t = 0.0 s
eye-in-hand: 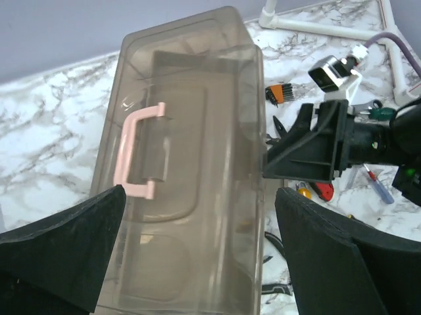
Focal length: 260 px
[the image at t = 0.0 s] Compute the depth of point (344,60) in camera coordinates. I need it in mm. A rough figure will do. 312mm
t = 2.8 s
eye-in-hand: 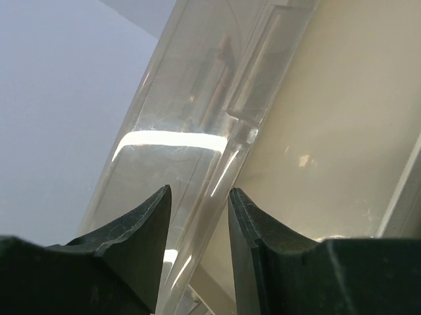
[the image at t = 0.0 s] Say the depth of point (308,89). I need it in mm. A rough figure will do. 656mm
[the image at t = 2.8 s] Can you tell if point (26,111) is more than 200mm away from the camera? Yes
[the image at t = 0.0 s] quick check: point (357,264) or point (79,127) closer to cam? Point (357,264)
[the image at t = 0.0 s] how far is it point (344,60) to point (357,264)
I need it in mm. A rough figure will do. 313mm
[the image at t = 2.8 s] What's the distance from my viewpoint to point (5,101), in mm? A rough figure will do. 406mm
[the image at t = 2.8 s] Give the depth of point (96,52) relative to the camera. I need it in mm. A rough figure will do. 527mm
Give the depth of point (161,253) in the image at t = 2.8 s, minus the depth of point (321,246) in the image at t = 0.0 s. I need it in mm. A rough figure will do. 25mm
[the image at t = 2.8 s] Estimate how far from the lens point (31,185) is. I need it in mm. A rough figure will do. 409mm
